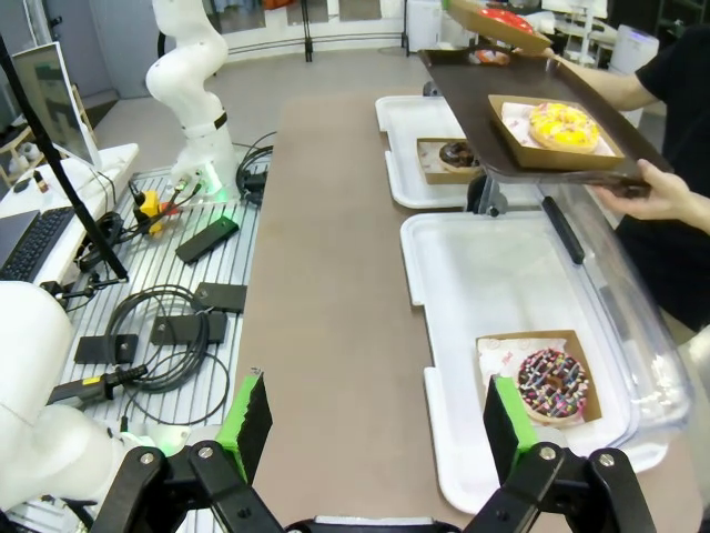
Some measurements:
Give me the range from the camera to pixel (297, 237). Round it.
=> 67 cm
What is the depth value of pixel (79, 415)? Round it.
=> 36 cm
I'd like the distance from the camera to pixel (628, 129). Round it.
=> 47 cm
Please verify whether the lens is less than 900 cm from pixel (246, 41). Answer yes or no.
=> Yes
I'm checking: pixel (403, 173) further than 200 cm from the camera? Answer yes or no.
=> No
